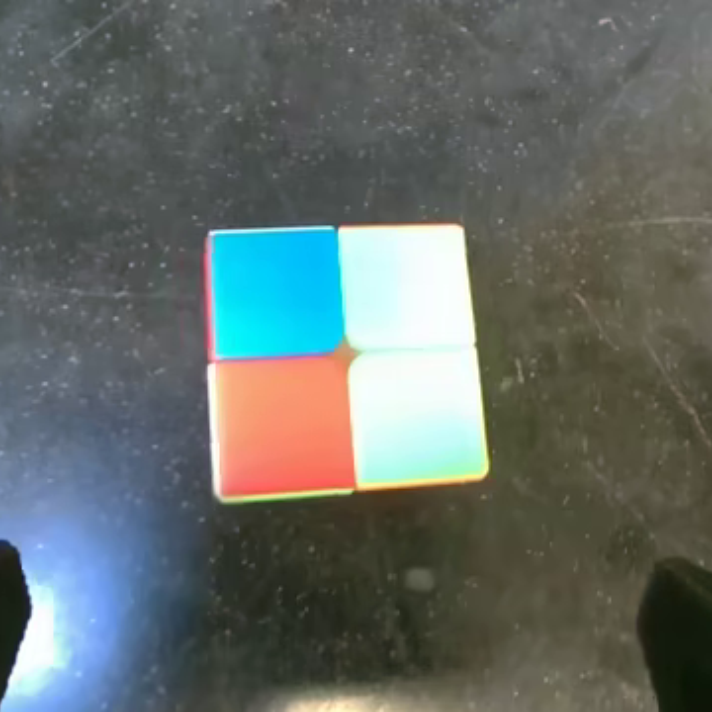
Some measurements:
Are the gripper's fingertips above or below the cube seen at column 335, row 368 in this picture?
below
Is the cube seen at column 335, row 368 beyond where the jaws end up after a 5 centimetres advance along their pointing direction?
no
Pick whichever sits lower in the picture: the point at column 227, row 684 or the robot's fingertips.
the point at column 227, row 684
